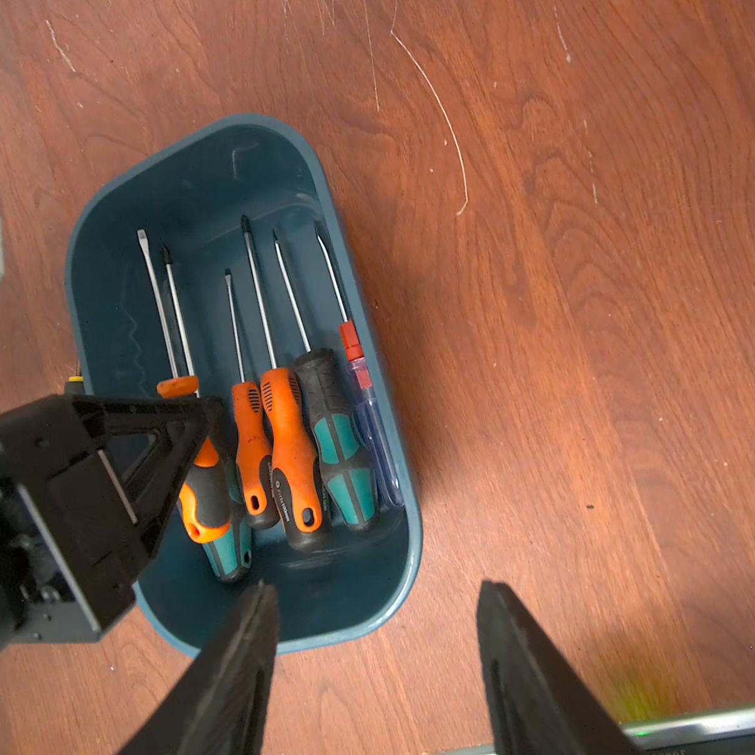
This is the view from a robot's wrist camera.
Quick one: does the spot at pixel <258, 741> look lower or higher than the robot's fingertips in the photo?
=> Lower
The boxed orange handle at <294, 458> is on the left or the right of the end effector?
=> Left!
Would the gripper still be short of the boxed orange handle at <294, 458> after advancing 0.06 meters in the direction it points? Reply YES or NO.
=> YES
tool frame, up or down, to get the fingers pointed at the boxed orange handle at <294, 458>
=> Down
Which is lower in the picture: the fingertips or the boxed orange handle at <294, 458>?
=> The fingertips
